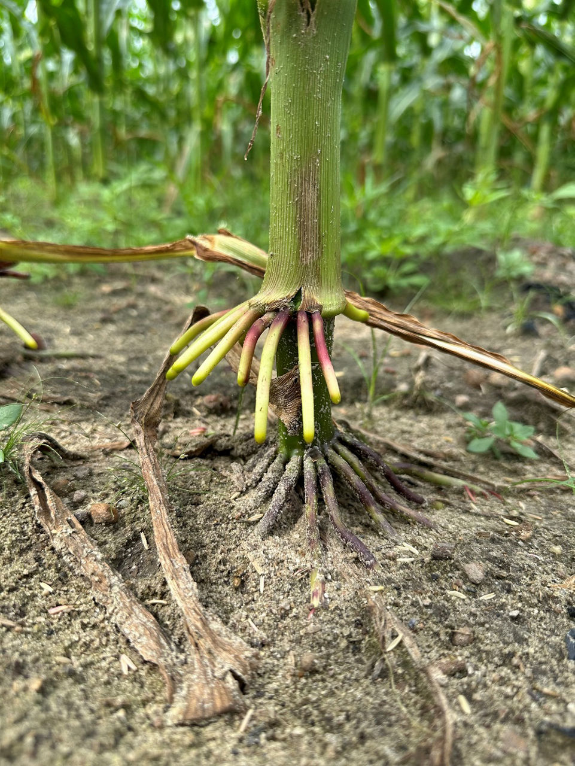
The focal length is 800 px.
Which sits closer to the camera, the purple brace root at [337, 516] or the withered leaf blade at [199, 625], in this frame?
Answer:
withered leaf blade
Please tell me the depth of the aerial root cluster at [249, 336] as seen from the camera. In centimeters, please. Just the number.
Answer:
25.8
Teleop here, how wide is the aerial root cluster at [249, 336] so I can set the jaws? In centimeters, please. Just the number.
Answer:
5.1
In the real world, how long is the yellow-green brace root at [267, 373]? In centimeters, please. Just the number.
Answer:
4.2
